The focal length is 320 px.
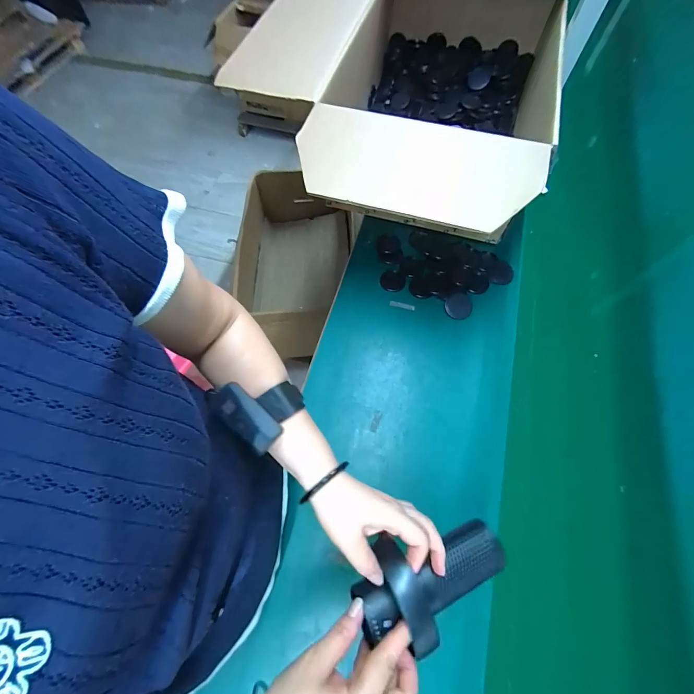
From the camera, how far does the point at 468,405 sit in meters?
0.524

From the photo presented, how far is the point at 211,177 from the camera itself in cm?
183.8

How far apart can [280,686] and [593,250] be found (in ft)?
4.555

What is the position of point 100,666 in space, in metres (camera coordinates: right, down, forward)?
(-0.111, 0.144, 0.142)

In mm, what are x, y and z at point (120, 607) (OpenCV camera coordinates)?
(-105, 121, 147)

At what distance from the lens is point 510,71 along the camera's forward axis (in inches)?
30.07

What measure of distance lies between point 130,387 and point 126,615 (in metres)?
0.107

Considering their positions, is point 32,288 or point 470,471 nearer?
point 32,288

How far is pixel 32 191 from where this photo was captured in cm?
13.8

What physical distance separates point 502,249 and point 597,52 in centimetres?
162.7

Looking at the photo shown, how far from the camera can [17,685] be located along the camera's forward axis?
124 millimetres

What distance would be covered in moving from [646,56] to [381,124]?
1.204 m

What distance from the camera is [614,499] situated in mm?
592

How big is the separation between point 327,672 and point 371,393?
353 millimetres

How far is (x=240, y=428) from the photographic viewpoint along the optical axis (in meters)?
0.277

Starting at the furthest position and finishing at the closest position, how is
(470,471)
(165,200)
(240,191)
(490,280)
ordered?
(240,191), (490,280), (470,471), (165,200)

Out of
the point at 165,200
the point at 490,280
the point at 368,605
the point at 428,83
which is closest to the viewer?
the point at 165,200

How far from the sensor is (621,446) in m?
0.576

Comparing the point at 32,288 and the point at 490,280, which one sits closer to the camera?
the point at 32,288

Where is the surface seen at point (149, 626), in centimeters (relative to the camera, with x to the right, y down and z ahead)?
(-10.6, 15.0, 16.9)

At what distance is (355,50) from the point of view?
3.331 feet

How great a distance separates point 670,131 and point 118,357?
57.17 inches

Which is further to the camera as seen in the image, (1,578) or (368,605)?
(368,605)
